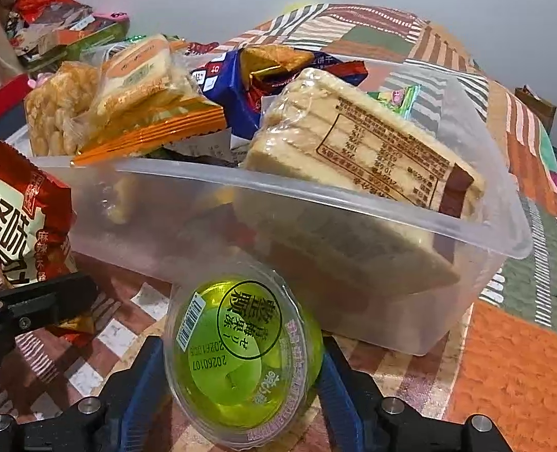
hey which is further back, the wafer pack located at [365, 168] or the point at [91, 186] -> point at [91, 186]
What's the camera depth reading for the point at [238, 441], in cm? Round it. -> 8
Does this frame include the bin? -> Yes
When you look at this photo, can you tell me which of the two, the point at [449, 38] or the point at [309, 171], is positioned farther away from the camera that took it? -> point at [449, 38]
